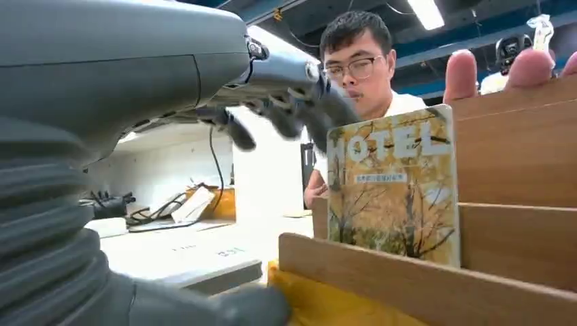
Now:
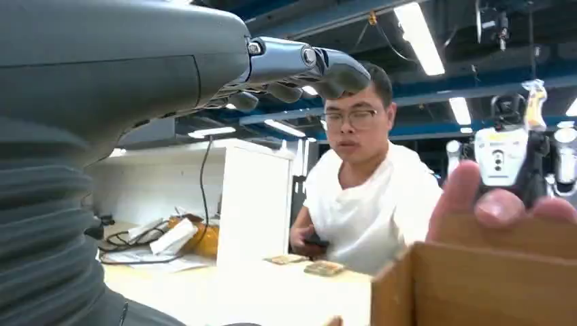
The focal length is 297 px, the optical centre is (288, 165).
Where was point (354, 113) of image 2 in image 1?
[354, 63]
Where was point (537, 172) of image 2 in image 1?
hidden
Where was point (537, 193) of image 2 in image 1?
hidden
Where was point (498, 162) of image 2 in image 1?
hidden
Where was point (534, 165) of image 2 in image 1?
hidden
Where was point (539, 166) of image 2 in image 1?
hidden
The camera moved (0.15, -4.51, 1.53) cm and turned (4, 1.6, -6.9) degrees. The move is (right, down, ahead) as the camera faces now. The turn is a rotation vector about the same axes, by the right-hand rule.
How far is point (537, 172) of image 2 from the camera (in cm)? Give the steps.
Same point in image 1: hidden, so can't triangulate
Depth ≈ 150.0 cm
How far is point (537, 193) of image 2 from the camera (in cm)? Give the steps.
Same point in image 1: hidden, so can't triangulate
Depth ≈ 147.0 cm
